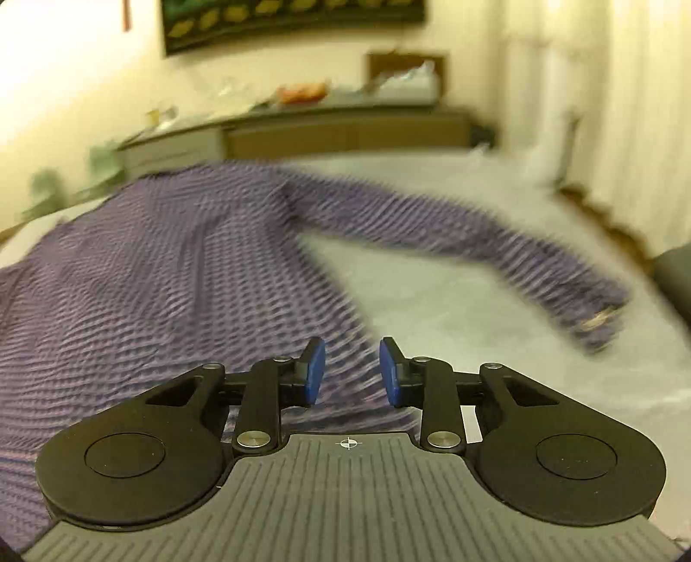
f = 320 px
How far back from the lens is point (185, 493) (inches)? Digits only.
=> 1.7
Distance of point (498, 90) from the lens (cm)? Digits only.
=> 147.7
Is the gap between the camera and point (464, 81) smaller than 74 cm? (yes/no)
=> no
